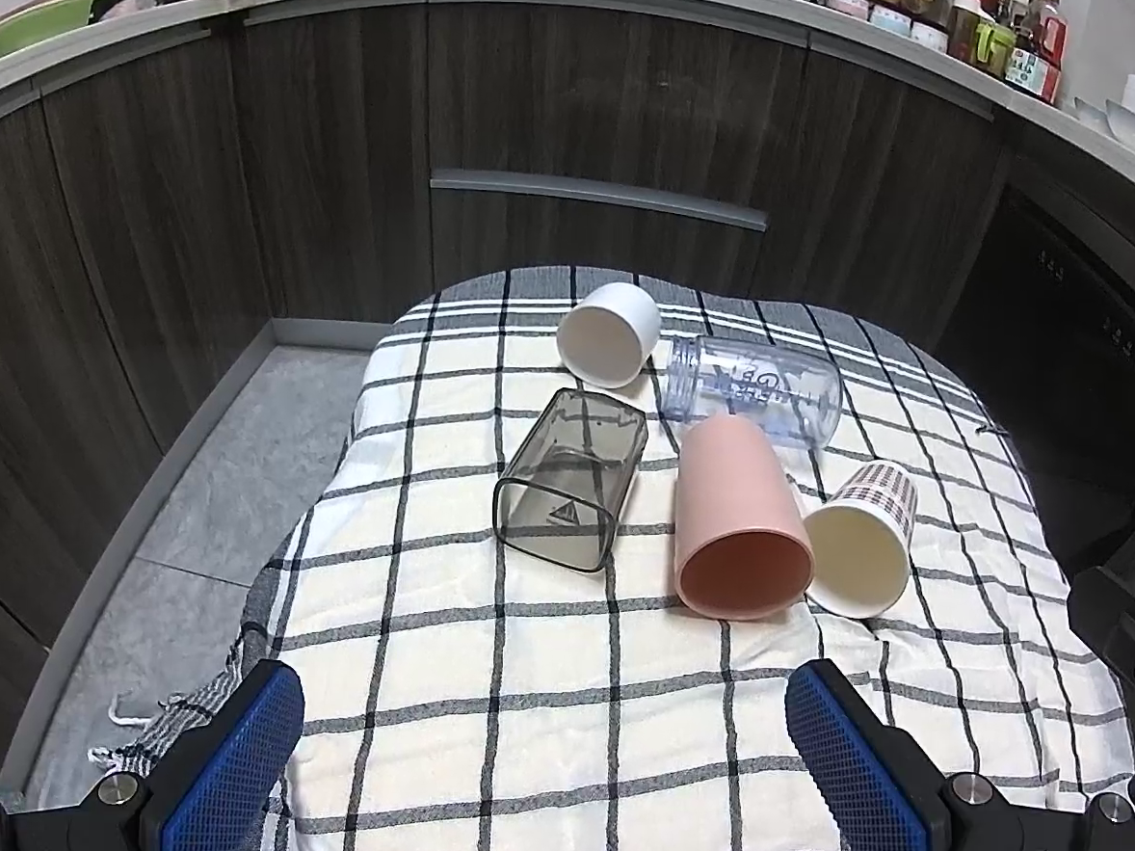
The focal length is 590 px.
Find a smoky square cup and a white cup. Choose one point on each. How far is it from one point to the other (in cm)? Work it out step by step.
Smoky square cup: pixel (571, 493), depth ≈ 29.7 cm
White cup: pixel (608, 334), depth ≈ 41.0 cm
Difference across the image ≈ 11.9 cm
Depth difference = 41.0 - 29.7 = 11.3 cm
Straight-line distance = √(difference across the image² + depth difference²) = √(11.9² + 11.3²) = 16.4 cm
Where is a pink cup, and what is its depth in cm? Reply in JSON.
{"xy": [733, 533], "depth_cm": 26.9}
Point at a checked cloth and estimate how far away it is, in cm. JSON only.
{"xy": [551, 757], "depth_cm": 25.7}
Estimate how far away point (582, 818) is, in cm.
23.7
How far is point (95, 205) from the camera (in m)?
0.57
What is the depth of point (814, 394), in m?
0.36
